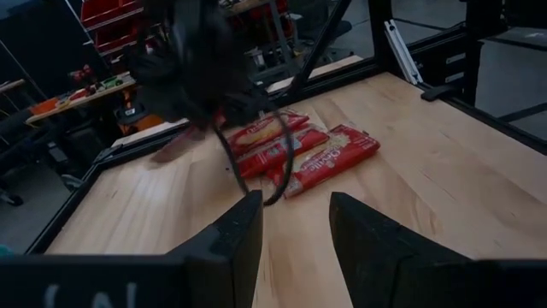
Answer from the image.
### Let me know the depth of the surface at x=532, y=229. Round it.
~10 inches.

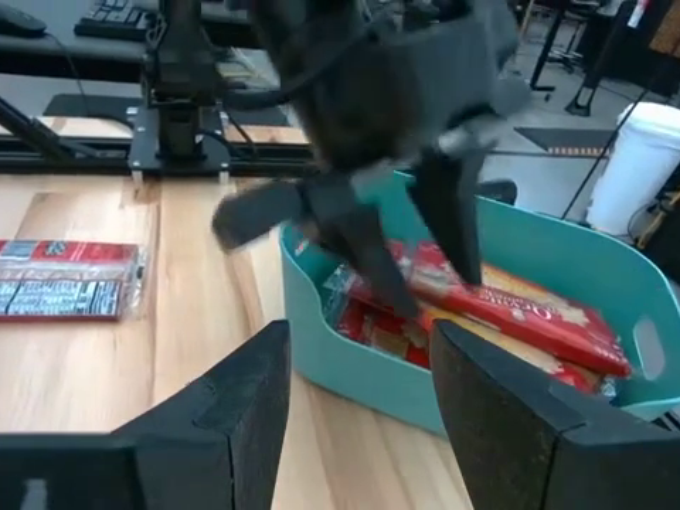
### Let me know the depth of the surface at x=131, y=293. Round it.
~16 inches.

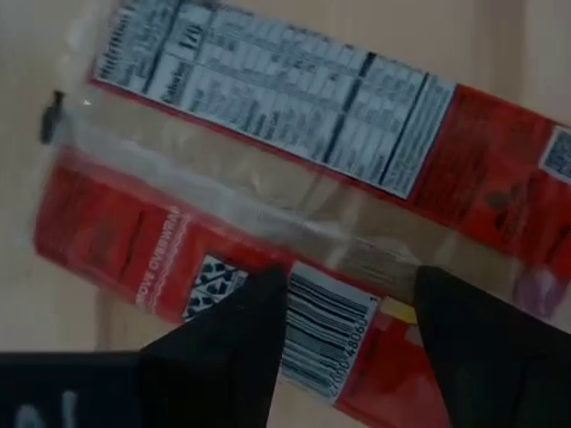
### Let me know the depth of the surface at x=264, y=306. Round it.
~3 inches.

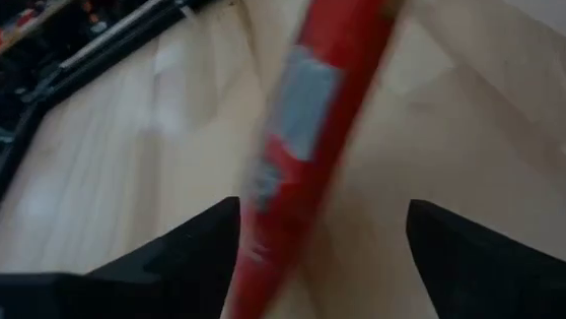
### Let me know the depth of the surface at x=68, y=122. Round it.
~19 inches.

